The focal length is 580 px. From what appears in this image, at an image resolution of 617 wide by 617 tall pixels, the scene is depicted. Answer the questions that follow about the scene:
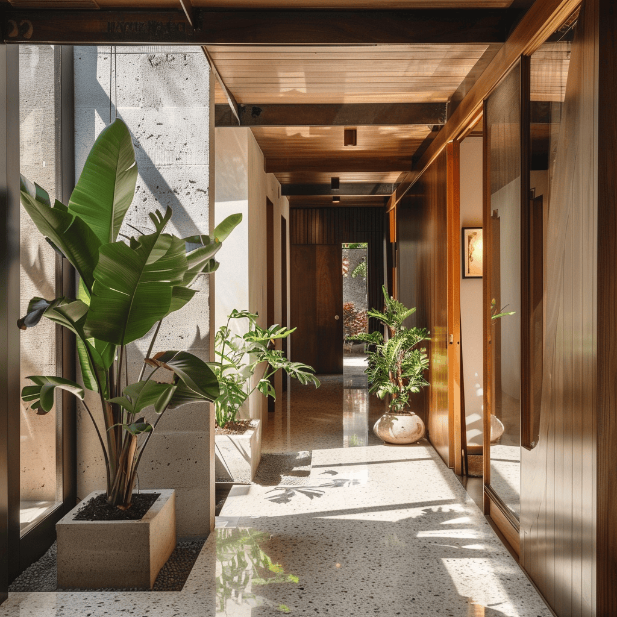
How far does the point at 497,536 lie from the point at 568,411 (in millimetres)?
1292

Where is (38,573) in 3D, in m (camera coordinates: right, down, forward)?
(-1.27, 1.25, 2.71)

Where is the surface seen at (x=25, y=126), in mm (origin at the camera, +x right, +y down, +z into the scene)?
(-1386, -888, 2814)

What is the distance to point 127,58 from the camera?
3.24m

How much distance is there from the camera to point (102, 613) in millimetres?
2301

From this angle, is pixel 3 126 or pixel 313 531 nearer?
pixel 3 126

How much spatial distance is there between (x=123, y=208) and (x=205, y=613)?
68.4 inches

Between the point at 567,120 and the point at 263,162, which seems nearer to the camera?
the point at 567,120

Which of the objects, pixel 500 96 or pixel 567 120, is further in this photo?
pixel 500 96

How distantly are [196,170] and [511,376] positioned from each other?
200cm

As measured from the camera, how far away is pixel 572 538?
2.00 m

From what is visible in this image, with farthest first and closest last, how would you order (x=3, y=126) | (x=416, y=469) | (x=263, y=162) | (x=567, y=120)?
(x=263, y=162)
(x=416, y=469)
(x=3, y=126)
(x=567, y=120)

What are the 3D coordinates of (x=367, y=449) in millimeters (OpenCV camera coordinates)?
(513, 1228, 5023)

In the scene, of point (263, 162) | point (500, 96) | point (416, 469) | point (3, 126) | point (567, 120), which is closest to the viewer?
point (567, 120)

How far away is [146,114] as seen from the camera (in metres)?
3.23

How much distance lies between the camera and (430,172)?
5145 mm

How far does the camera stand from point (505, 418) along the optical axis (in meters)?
2.90

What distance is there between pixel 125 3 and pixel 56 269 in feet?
4.56

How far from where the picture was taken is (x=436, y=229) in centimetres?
482

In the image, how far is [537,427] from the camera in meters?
2.40

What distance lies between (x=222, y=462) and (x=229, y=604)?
179 centimetres

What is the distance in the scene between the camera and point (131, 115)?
324cm

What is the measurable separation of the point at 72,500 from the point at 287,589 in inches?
57.9
